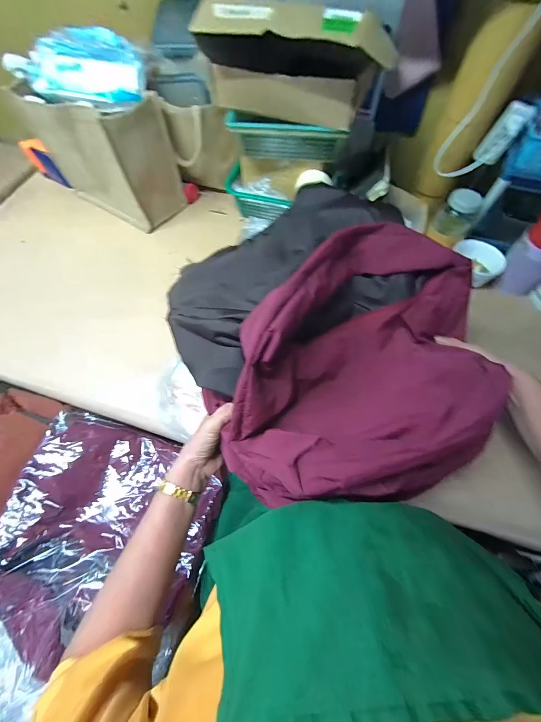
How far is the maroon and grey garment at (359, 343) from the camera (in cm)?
35.5
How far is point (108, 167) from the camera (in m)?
0.590
